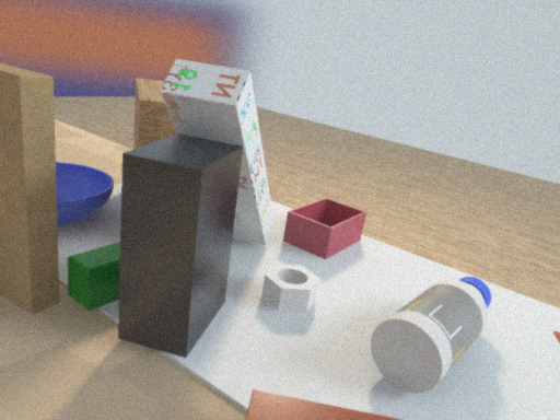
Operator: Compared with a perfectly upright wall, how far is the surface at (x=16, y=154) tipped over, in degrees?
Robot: 0
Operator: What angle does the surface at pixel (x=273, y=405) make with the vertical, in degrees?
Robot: 90
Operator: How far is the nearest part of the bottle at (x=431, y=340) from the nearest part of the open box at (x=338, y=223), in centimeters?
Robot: 11.2
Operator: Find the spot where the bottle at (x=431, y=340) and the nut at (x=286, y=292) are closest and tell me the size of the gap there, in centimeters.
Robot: 6.3
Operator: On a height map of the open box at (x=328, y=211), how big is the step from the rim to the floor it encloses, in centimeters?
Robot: 3.1
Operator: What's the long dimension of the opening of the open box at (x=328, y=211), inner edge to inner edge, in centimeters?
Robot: 7.2
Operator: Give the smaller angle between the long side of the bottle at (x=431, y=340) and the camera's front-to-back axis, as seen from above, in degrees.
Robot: 38
